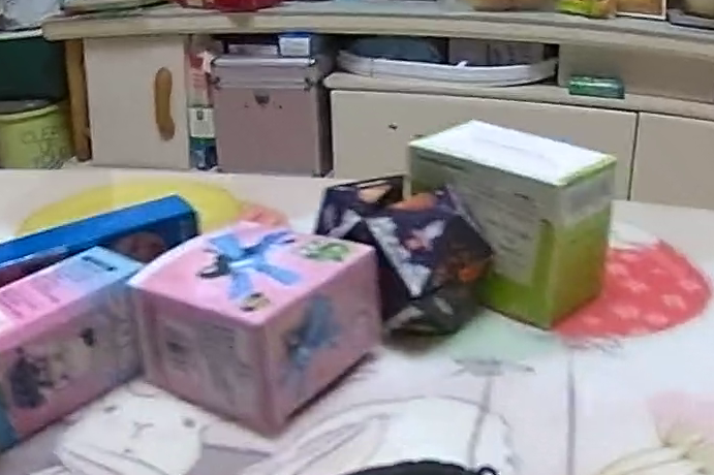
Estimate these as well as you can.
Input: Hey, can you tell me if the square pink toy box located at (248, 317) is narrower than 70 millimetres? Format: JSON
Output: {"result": false}
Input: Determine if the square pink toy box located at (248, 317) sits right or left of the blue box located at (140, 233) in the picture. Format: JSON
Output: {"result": "right"}
